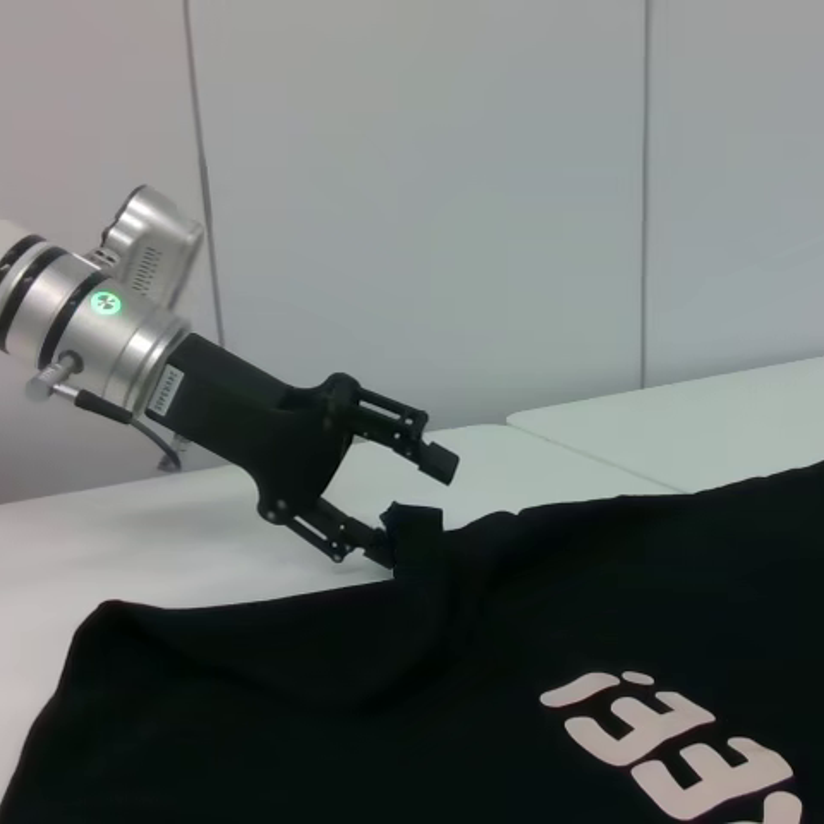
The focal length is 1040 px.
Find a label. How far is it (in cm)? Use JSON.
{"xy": [165, 393], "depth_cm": 54.9}
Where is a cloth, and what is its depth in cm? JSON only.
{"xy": [812, 644], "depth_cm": 47.7}
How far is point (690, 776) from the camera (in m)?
0.375
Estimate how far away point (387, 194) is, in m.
0.880
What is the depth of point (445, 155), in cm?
89.7
